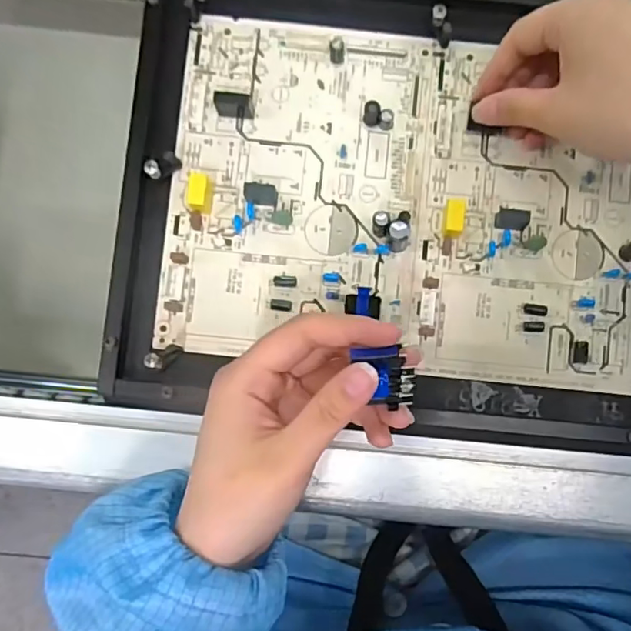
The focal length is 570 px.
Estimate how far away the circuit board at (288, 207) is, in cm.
32.6
